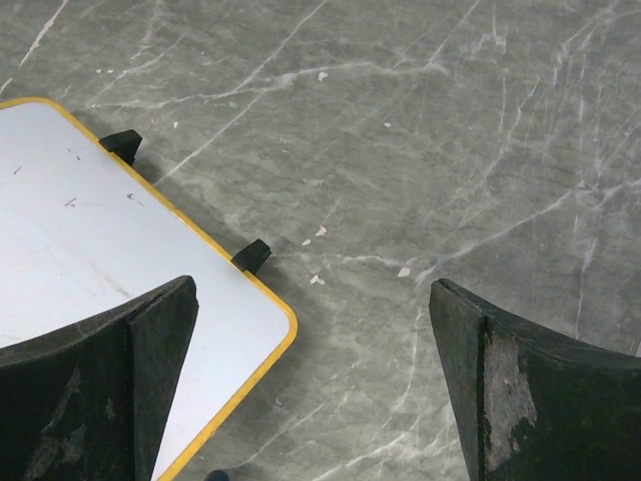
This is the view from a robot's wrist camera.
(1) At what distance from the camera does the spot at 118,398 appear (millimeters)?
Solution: approx. 91 millimeters
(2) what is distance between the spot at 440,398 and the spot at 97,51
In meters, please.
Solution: approx. 0.435 meters
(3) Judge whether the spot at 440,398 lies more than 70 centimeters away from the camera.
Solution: no
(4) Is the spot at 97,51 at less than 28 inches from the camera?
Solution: yes
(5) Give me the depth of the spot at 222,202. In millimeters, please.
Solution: approx. 341 millimeters
